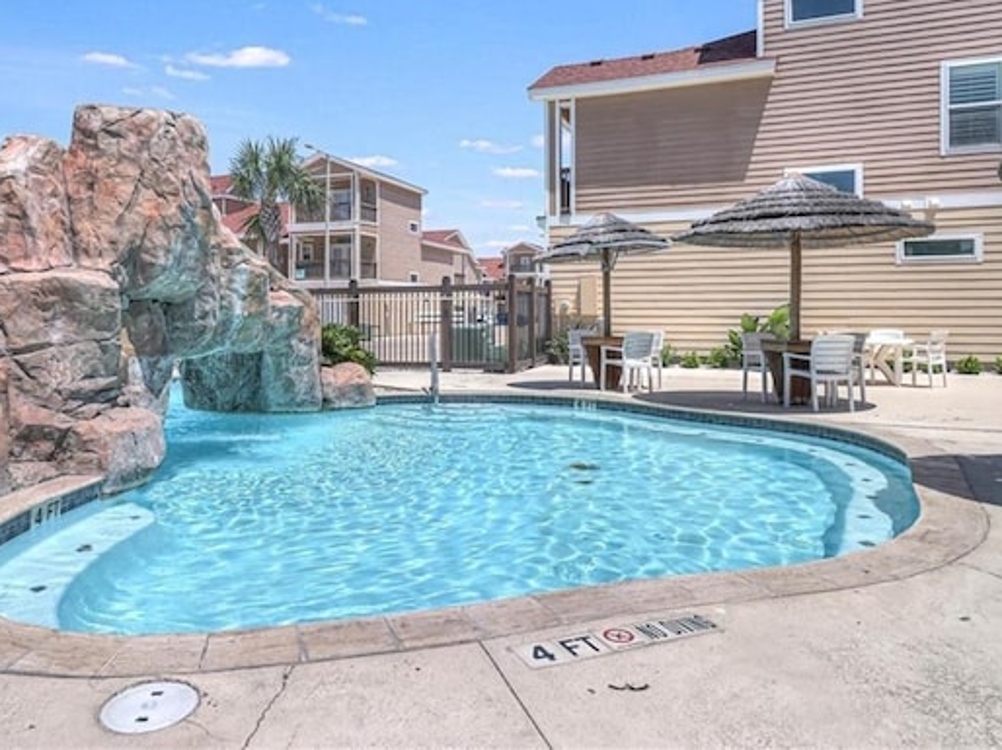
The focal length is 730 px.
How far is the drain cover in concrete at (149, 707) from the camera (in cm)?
227.7
